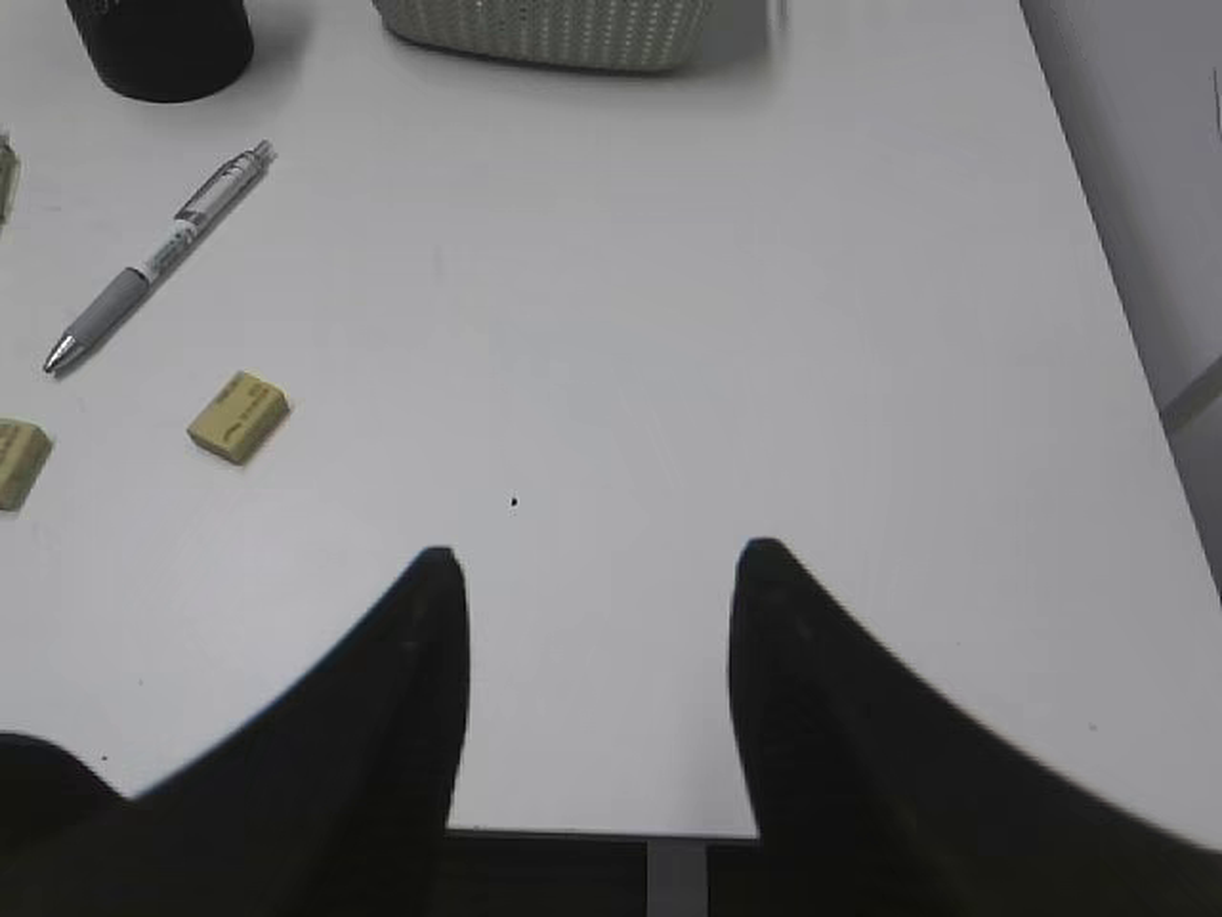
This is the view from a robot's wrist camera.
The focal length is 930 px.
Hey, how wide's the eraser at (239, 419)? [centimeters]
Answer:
3.3 cm, roughly.
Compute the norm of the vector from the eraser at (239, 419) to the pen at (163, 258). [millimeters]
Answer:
Just about 90 mm.
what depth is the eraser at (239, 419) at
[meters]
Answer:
0.351 m or so.
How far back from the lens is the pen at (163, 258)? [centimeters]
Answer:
39.0 cm, roughly.
